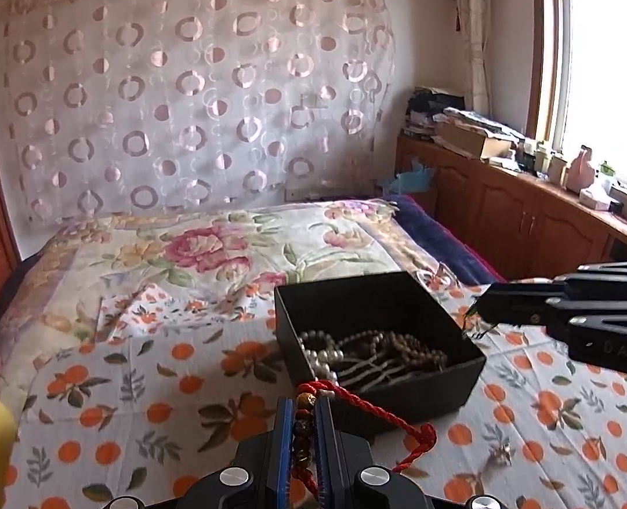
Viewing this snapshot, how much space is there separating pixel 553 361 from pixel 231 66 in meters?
1.986

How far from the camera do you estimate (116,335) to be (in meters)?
0.616

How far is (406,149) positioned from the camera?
7.247 ft

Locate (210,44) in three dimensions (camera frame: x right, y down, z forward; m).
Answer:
(-0.539, -1.176, 1.659)

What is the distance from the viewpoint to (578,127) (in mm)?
1507

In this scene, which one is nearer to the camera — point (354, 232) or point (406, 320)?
point (406, 320)

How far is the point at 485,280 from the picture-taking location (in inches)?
39.45

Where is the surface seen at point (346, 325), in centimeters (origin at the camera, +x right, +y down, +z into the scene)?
(3.1, 6.6, 32.7)

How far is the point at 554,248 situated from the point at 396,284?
52.35 inches

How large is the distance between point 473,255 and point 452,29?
1.862 meters

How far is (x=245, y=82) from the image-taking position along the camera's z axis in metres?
1.821

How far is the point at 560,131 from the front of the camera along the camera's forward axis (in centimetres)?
163.7

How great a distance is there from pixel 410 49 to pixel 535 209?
4.458ft

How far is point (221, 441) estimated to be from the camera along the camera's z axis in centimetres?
21.8

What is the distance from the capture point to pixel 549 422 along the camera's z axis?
0.232m

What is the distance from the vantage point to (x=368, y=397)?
20.1 cm

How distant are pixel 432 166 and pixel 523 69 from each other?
0.876 meters

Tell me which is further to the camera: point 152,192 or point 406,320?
point 152,192

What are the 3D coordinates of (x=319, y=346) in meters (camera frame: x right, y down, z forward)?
(0.005, 0.081, 0.308)

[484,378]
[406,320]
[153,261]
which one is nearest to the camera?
[484,378]

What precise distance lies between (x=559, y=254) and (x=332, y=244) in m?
0.970

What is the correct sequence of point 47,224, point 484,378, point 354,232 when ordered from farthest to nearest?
point 47,224 → point 354,232 → point 484,378

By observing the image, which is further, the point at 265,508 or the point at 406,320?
the point at 406,320
